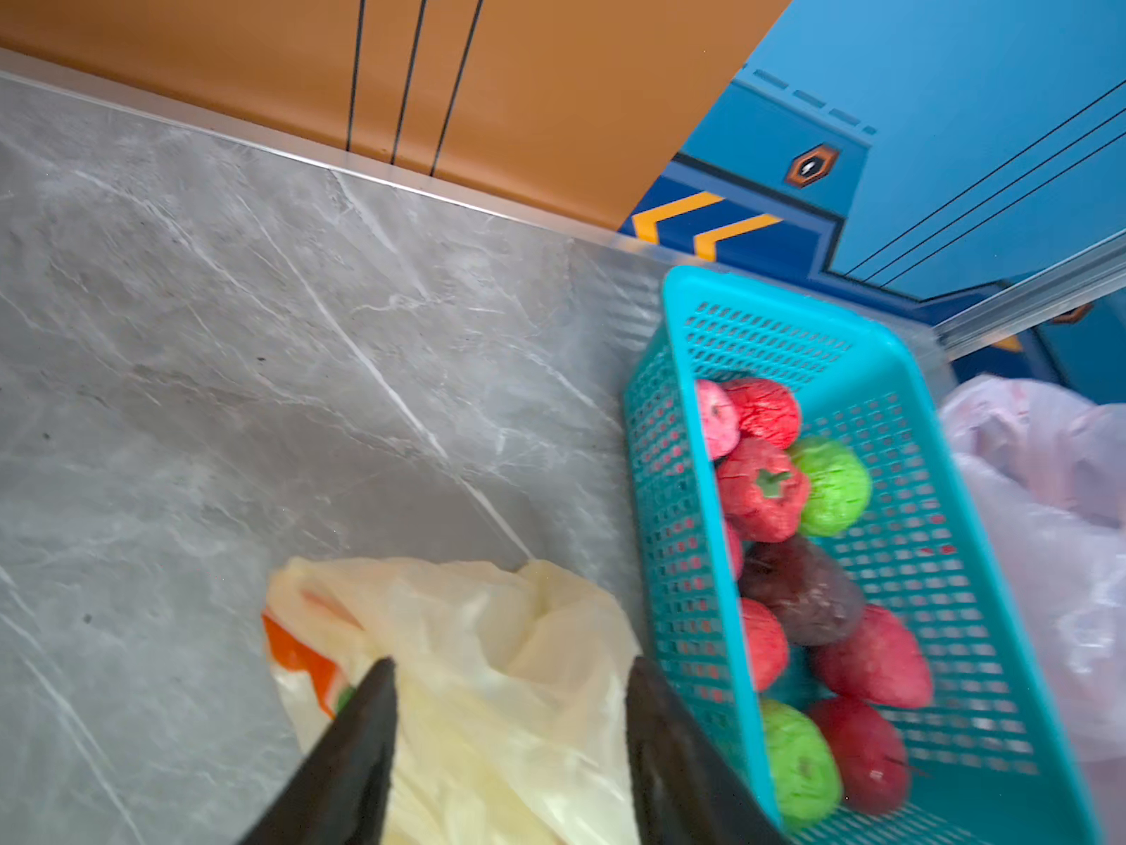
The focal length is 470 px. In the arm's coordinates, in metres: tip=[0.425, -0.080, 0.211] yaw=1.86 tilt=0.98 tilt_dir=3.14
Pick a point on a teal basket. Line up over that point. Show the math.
Teal basket: at (997, 787)
Spot straight below the gripper: (377, 671)
Offset right in the picture ≈ 0.397 m
Offset up in the picture ≈ -0.067 m
Picture right, in the arm's axes = (cos(yaw), sin(yaw)) = (cos(1.86), sin(1.86)) = (-0.285, 0.958)
Picture up, in the arm's axes = (-sin(yaw), cos(yaw)) = (-0.958, -0.285)
Move = offset right × picture right + offset up × picture up = 0.397 × (-0.285, 0.958) + (-0.067) × (-0.958, -0.285) = (-0.049, 0.399) m
Goal = tip + move = (0.425, -0.080) + (-0.049, 0.399) = (0.376, 0.319) m
Length of the move = √((-0.049)² + 0.399²) = 0.402 m
Lined up already (within 0.02 m)? 0.402 ≥ 0.02, so no
